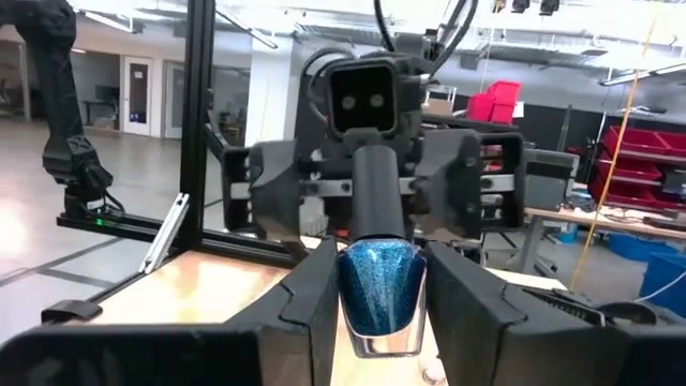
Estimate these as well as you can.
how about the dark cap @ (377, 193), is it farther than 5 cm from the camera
yes
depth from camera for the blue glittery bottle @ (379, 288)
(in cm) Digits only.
8.7
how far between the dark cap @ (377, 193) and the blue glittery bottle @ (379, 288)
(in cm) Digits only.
2.9
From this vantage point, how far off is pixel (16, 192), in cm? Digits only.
340.3
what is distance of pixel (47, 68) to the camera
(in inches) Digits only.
23.9
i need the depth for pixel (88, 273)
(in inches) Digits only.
89.9
